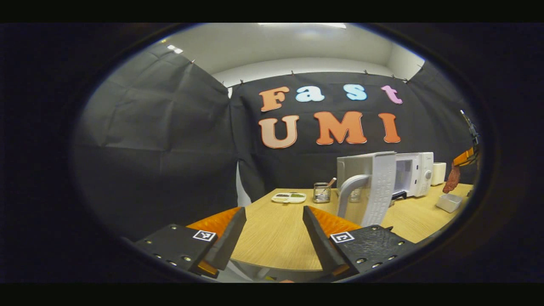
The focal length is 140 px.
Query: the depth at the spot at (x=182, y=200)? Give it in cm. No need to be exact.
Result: 66 cm or so.
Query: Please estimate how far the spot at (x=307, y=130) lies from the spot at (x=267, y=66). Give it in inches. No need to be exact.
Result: I get 48 in.
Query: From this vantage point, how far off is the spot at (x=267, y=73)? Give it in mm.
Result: 1410 mm.
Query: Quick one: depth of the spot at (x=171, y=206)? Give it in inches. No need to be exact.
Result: Estimated at 23 in.
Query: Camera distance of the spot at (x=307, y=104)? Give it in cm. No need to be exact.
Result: Its depth is about 105 cm.
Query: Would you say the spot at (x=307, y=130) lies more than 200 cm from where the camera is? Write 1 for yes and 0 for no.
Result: 0
